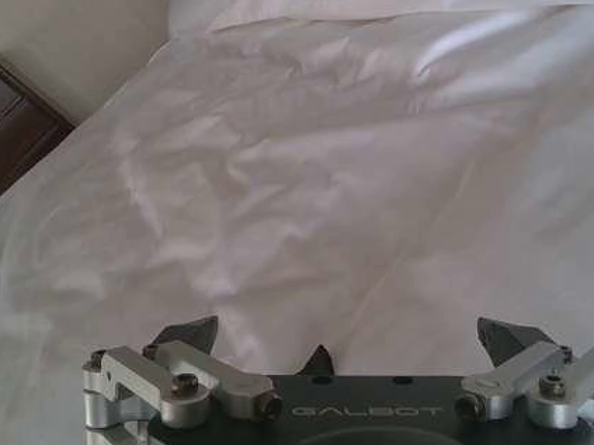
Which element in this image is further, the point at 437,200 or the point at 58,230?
the point at 58,230

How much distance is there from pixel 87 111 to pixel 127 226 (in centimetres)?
282.0

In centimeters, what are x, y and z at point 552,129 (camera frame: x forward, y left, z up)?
(33.6, -16.1, 5.8)

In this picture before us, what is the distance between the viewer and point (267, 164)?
0.55 metres

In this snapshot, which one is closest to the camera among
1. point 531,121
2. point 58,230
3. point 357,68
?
point 531,121

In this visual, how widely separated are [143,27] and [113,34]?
18.1 centimetres

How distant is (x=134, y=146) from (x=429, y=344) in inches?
27.42

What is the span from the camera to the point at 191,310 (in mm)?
492

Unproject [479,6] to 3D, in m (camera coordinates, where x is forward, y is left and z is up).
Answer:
(0.471, -0.161, 0.191)

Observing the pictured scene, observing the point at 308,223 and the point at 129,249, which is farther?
the point at 129,249

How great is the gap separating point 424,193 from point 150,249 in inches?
13.51

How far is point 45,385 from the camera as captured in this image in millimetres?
566

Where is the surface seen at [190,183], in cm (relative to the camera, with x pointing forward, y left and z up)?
(63.7, 12.2, 4.5)

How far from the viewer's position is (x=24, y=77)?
307.8cm

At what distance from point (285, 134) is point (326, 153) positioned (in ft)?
0.28

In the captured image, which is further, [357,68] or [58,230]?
[58,230]

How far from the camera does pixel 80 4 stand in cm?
307.3

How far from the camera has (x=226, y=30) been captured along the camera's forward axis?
1056mm

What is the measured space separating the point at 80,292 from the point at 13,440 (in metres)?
0.18

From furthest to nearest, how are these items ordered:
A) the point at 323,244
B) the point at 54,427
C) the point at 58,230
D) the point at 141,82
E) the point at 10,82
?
1. the point at 10,82
2. the point at 141,82
3. the point at 58,230
4. the point at 54,427
5. the point at 323,244

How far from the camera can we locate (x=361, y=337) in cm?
33.8

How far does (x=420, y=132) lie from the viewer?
0.43m

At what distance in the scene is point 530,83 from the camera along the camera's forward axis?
389 millimetres
